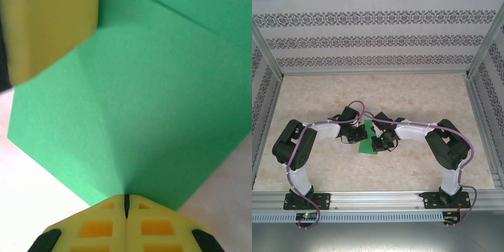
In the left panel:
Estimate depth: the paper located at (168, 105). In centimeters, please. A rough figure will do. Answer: About 7 centimeters.
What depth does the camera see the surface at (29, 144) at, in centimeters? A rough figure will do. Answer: About 11 centimeters.
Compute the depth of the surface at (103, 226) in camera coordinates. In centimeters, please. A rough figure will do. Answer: The surface at (103, 226) sits about 7 centimeters away.
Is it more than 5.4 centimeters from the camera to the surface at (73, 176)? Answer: Yes
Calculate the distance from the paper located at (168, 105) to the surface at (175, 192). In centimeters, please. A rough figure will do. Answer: ~4 centimeters
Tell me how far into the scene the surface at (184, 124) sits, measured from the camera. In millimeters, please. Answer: I'd estimate 73 millimeters.
